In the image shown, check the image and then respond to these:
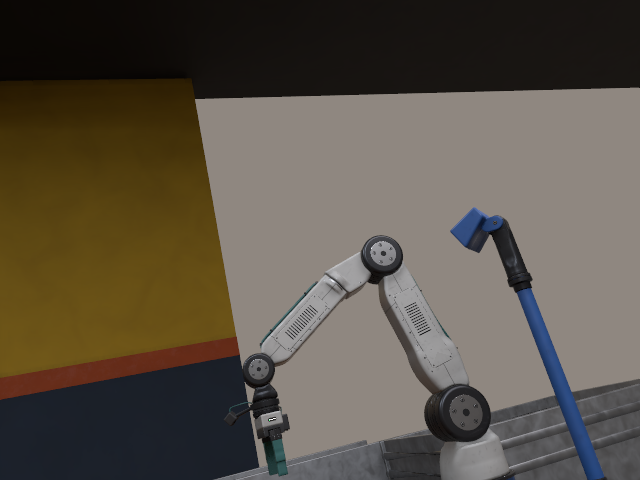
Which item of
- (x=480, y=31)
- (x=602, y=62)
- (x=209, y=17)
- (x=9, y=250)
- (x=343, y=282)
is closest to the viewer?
(x=343, y=282)

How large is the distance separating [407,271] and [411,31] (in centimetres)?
407.1

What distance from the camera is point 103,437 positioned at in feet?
11.064

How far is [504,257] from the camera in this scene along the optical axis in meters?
1.148

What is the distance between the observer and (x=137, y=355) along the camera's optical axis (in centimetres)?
362.3

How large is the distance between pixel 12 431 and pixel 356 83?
424.6cm

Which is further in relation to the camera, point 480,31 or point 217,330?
point 480,31

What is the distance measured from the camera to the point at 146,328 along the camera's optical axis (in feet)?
12.223

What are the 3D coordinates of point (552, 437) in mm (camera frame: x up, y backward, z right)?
(-672, -1736, 791)

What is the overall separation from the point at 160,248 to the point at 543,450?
121.94 inches

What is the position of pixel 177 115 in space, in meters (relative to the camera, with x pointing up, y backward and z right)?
(1.100, -4.511, -1.259)

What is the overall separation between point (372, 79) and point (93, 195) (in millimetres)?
2993

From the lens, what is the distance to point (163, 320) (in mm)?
3779

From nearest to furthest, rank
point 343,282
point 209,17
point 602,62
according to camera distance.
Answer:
point 343,282 < point 209,17 < point 602,62

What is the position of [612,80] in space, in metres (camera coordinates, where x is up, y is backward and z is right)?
(2.032, -6.505, 3.726)

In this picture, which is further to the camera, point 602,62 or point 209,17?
point 602,62

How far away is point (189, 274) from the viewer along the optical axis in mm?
3967

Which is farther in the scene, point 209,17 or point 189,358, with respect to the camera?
point 209,17

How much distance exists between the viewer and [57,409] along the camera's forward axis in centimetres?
337.0

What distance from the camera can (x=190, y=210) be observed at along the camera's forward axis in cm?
418.2

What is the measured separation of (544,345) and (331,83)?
4.573 m

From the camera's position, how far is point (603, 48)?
5.795 meters

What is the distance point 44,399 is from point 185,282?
1.207 metres
